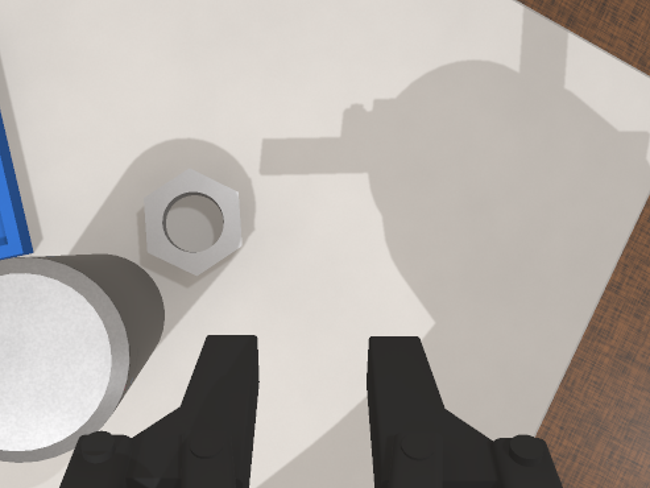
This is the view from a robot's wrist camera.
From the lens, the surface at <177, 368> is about 327 mm away.
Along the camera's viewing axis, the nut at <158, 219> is 307 mm out.
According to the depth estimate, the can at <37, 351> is 191 mm from the camera.
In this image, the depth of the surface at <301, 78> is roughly 335 mm.
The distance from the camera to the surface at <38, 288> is 191 mm.
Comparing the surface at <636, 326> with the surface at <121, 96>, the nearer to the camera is the surface at <121, 96>.
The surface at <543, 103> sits 351 mm from the camera.
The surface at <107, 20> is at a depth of 324 mm.
